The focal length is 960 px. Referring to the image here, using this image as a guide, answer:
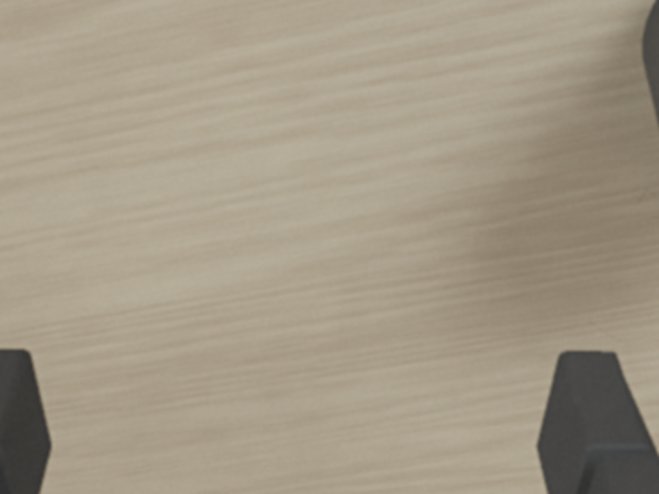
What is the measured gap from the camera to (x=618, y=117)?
0.24 m

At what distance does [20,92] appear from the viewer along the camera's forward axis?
234 mm

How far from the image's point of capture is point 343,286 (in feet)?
0.92

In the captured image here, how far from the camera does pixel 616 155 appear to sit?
251 mm

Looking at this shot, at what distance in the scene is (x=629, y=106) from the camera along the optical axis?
0.24 meters

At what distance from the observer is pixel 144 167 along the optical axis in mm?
250

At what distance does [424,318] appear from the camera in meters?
0.29

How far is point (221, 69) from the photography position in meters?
0.23
